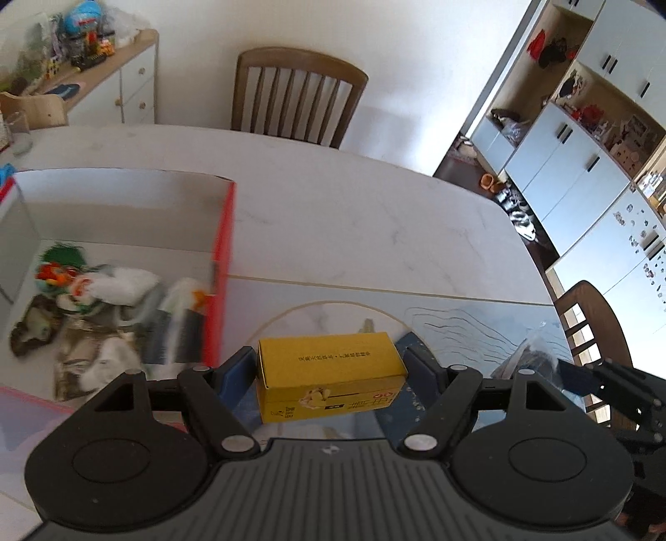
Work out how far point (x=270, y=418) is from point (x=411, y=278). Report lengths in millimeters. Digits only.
326
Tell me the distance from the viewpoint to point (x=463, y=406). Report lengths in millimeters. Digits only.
74
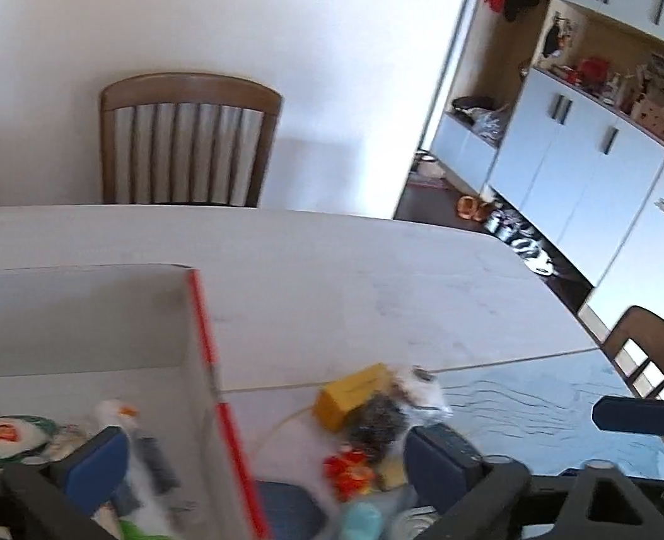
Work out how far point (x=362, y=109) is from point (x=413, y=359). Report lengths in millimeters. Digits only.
1063
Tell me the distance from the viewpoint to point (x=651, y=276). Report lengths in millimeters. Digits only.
1835
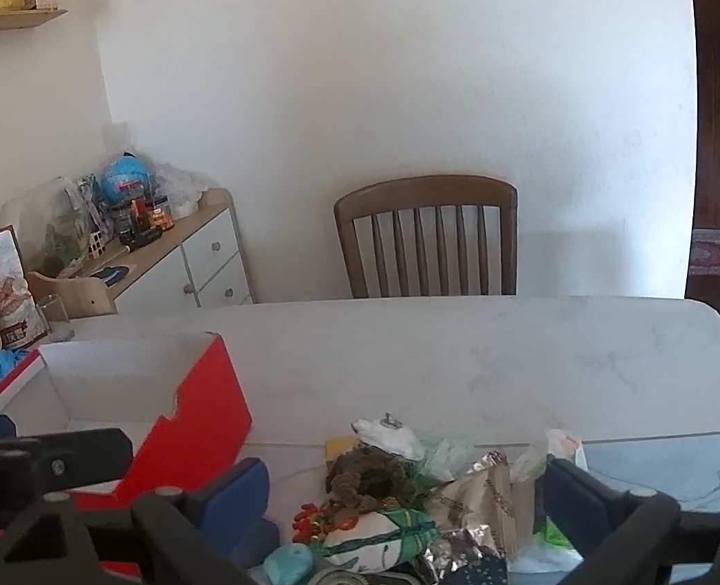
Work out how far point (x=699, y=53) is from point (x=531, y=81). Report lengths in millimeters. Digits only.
2044
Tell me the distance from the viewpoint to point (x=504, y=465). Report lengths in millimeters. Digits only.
356
